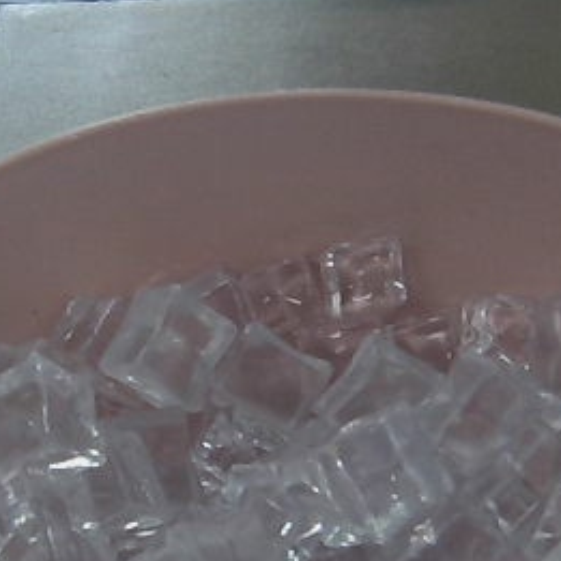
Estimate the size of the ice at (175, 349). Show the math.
Actual size ≈ 2.5 cm
Edge pixels: (122, 322), (212, 369)
Size in pixels = √((212 − 122)² + (369 − 322)²) = 102 px
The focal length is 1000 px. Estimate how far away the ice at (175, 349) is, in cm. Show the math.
Distance from the camera = focal length × actual size ÷ size in pixels = 1000 × 2.5 ÷ 102 = 24.5 cm
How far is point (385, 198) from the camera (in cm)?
25.3
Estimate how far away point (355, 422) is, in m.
0.218
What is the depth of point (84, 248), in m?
0.249
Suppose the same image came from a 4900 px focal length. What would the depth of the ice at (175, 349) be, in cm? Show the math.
Distance from the camera = focal length × actual size ÷ size in pixels = 4900 × 2.5 ÷ 102 = 120.1 cm
